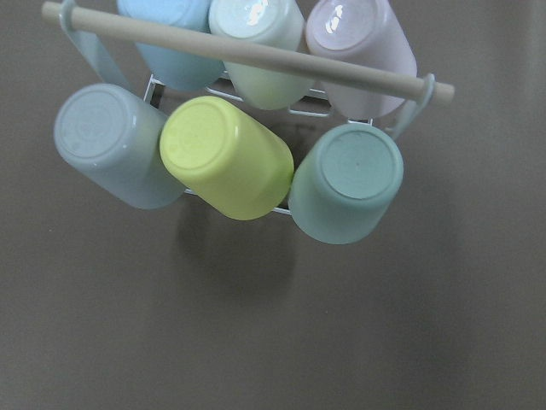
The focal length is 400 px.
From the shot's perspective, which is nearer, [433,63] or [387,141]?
[387,141]

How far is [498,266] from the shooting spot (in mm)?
390

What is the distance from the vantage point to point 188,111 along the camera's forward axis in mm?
247

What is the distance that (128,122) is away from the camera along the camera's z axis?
0.797 ft

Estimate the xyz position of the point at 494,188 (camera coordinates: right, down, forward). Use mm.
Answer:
(226, -20, 405)

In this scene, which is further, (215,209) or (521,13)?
(521,13)

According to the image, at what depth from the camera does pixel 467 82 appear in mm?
426

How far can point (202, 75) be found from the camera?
11.53 inches

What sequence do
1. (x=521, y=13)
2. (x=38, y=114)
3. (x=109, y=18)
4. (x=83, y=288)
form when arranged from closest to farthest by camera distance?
(x=109, y=18), (x=83, y=288), (x=38, y=114), (x=521, y=13)

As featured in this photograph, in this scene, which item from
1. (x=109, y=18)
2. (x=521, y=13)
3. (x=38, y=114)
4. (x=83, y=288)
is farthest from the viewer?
(x=521, y=13)

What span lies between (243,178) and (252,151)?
18mm

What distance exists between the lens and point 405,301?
1.250 ft

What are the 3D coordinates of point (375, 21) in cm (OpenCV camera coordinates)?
(6.5, -11.7, 25.1)

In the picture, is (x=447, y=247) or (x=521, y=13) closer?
(x=447, y=247)

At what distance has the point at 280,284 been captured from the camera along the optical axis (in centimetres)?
38.1

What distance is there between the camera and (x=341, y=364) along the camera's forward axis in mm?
368

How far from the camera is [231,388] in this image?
0.361 metres

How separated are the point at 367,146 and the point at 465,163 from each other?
0.718ft

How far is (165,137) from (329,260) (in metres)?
0.208

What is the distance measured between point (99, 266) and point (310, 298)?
0.666 feet

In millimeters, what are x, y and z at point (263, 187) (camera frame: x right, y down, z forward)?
(-7, -14, 273)

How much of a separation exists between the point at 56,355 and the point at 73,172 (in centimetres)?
17.4

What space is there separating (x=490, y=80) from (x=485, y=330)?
0.854 feet
